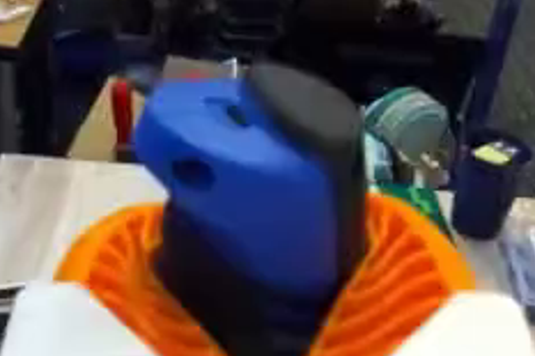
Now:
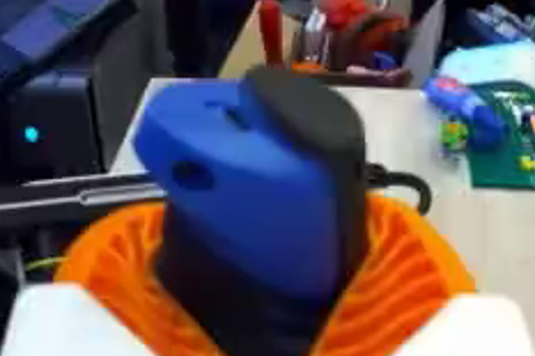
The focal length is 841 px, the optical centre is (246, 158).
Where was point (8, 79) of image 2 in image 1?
out of view
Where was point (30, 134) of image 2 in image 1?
out of view
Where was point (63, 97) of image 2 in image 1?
out of view
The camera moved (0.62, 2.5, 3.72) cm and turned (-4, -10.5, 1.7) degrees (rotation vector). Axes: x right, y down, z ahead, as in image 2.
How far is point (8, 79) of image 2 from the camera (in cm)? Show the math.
Same point in image 1: out of view, so can't triangulate
Estimated depth: about 98.9 cm
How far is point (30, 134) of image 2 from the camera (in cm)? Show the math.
Same point in image 1: out of view, so can't triangulate
Estimated depth: about 164.4 cm
